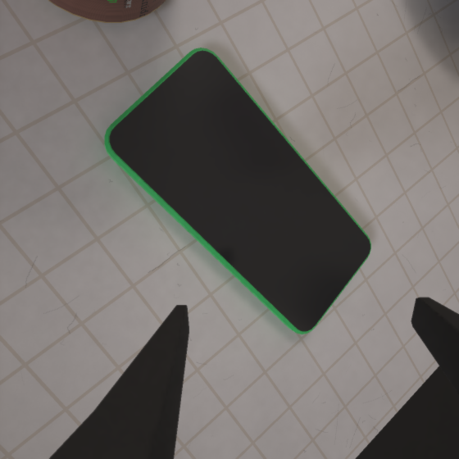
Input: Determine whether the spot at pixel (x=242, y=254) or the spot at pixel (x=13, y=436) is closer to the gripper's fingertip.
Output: The spot at pixel (x=242, y=254)
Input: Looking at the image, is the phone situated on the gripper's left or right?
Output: Left
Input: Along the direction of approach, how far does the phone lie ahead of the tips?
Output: About 0.077 m
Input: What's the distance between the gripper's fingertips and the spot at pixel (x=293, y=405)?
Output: About 0.117 m
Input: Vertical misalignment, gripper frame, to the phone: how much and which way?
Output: 0.017 m up
